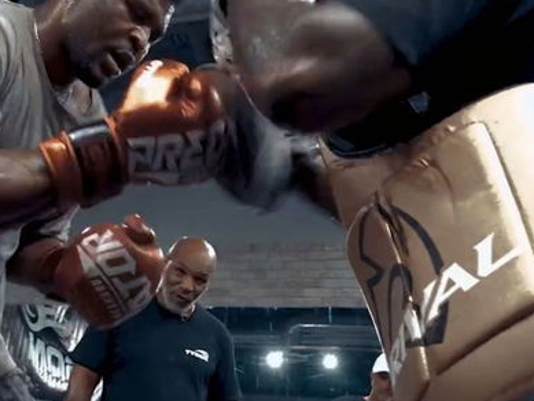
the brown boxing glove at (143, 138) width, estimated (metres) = 0.15
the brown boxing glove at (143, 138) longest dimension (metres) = 0.28
